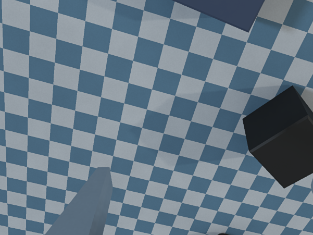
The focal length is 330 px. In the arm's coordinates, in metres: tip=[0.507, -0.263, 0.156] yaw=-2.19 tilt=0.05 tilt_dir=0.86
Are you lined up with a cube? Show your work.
Cube: at (288, 138)
Where the gripper would land: (206, 54)
Offset right in the picture ≈ 0.045 m
Offset up in the picture ≈ -0.033 m
Picture right, in the arm's axes = (cos(yaw), sin(yaw)) = (cos(-2.19), sin(-2.19)) = (-0.580, -0.814)
Picture up, in the arm's axes = (-sin(yaw), cos(yaw)) = (0.814, -0.580)
Move = offset right * picture right + offset up * picture up = 0.045 * (-0.580, -0.814) + (-0.033) * (0.814, -0.580) = (-0.053, -0.017) m
Goal = tip + move = (0.507, -0.263) + (-0.053, -0.017) = (0.454, -0.280) m
Length of the move = sqrt((-0.053)^2 + (-0.017)^2) = 0.056 m
Lined up (within 0.02 m)? 0.056 >= 0.02, so no
